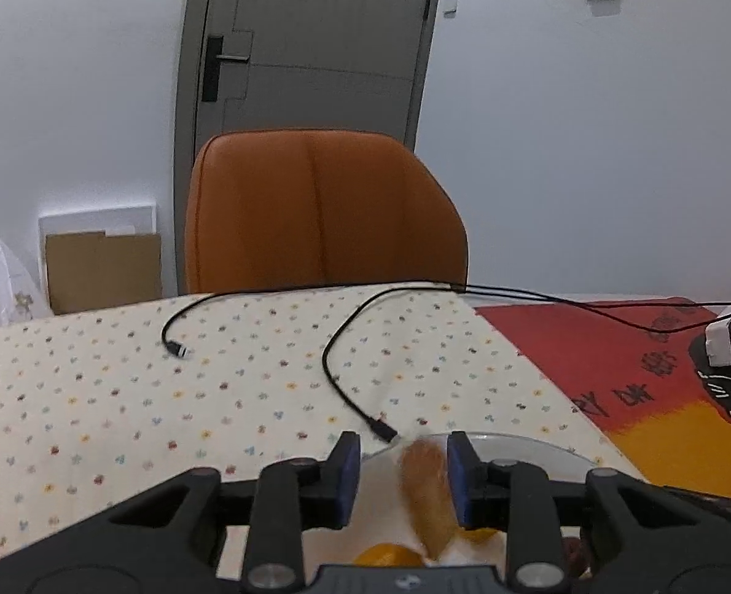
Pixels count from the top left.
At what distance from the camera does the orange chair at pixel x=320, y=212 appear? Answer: Approximately 0.66 meters
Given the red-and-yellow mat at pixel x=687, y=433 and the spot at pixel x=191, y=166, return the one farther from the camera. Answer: The spot at pixel x=191, y=166
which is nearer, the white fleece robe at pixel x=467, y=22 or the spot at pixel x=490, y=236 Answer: No white fleece robe visible
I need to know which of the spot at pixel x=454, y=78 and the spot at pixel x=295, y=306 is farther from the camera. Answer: The spot at pixel x=454, y=78
